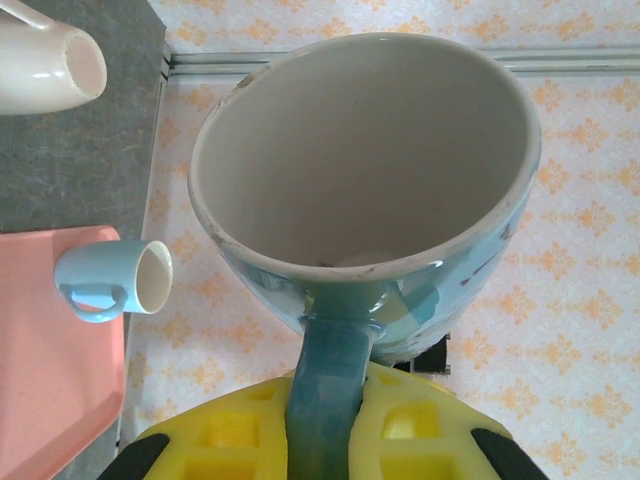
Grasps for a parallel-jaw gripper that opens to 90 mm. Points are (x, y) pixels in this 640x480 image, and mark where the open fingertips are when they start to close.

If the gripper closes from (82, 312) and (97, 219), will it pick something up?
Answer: No

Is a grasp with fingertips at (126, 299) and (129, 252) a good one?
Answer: No

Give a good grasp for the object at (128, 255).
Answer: [[125, 316], [130, 236]]

